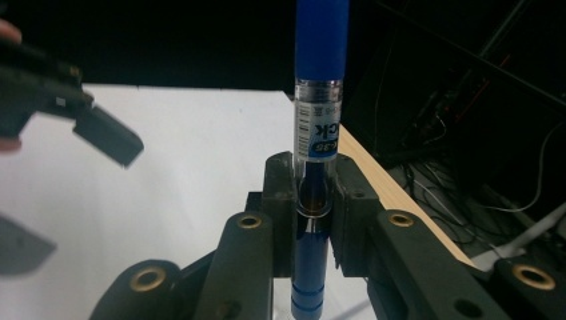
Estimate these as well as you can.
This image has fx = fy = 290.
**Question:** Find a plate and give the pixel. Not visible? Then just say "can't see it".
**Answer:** can't see it

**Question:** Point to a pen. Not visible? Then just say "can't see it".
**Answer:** <321, 68>

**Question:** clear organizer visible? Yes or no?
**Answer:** No

